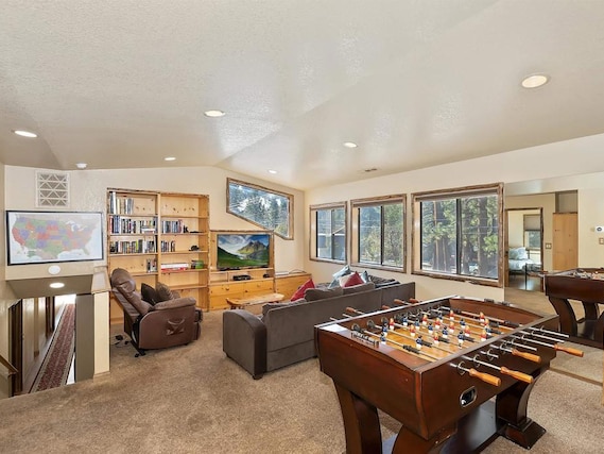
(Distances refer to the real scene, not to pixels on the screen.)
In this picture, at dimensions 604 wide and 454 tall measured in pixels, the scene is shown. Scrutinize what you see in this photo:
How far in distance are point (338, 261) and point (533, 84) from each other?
510 centimetres

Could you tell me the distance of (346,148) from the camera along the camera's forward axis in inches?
173

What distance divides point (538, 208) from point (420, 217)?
13.4 feet

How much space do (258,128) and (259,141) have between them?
3.04ft

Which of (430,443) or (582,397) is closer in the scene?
(430,443)

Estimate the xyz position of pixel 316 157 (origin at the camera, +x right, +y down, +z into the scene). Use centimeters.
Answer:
(24, -108, 499)

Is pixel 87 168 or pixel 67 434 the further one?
pixel 87 168

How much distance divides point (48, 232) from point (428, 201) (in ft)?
20.0

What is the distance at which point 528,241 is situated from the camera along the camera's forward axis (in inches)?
330

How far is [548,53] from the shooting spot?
79.8 inches

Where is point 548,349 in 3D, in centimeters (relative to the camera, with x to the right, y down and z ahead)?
(158, 78, 199)

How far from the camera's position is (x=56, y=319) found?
887 cm

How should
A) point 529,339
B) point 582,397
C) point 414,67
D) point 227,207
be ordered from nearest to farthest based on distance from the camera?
point 529,339 → point 414,67 → point 582,397 → point 227,207

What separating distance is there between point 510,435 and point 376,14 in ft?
9.46

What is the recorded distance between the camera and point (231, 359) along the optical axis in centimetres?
376

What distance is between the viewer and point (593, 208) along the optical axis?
4783 millimetres

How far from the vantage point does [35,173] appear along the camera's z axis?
5079 mm

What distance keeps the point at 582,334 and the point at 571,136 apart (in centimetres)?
257

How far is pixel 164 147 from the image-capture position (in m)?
4.25

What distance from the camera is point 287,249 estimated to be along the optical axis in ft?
25.1

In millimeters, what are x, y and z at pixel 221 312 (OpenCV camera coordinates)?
(-1491, 1579, 6001)

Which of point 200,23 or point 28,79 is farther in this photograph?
point 28,79

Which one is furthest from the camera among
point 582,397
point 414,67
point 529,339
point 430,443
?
point 582,397
